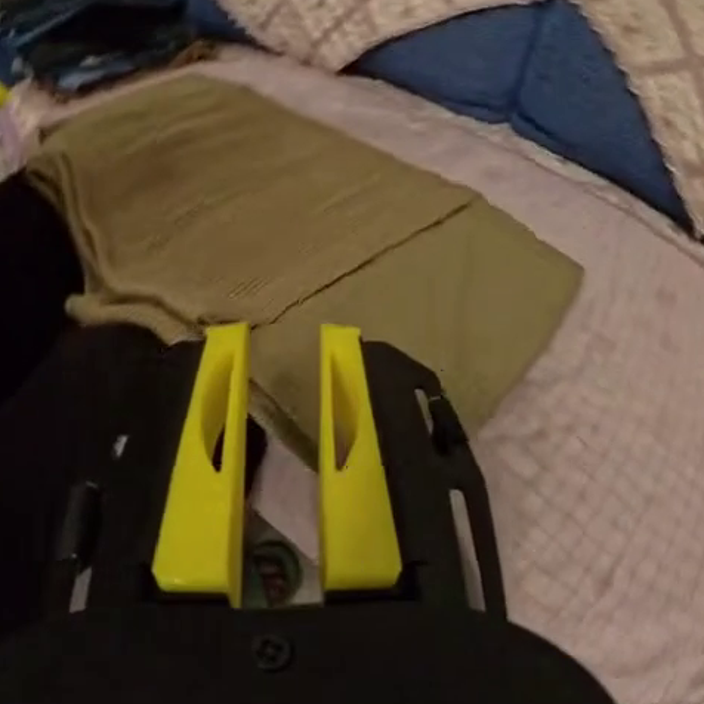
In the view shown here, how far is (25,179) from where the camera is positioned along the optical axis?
1.470 ft

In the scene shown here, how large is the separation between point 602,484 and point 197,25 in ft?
5.733

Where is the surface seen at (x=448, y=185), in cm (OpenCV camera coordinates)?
(15.6, -25.8, 61.4)

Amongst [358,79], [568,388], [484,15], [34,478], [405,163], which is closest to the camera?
[34,478]

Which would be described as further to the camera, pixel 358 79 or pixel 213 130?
pixel 358 79

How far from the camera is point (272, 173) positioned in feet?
1.925

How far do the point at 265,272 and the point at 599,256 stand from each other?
0.511 metres

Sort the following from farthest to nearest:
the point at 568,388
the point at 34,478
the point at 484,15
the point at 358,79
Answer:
the point at 358,79 > the point at 484,15 > the point at 568,388 > the point at 34,478

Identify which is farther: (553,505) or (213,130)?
(213,130)

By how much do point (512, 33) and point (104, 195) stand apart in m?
0.952

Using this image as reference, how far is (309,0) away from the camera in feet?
3.066

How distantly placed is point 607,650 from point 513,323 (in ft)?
1.113

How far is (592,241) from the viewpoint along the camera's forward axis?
607 mm

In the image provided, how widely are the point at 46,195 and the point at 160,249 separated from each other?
0.709ft

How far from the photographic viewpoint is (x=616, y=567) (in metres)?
0.313

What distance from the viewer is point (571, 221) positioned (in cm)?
63.8

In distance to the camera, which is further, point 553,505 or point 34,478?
point 553,505

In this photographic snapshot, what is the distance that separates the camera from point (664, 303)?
542 mm

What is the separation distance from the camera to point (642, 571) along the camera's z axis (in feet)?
1.017

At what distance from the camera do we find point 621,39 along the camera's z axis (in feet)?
1.959

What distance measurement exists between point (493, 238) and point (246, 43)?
1201 millimetres

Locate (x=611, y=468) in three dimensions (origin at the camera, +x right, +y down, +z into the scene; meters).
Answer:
(0.262, 0.117, 0.368)

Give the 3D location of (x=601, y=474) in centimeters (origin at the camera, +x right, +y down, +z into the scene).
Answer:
(24.7, 12.0, 36.4)
